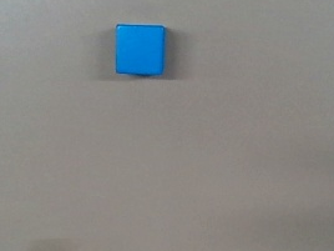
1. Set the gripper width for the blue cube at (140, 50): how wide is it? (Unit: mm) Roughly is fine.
The estimated width of the blue cube at (140, 50) is 53 millimeters.
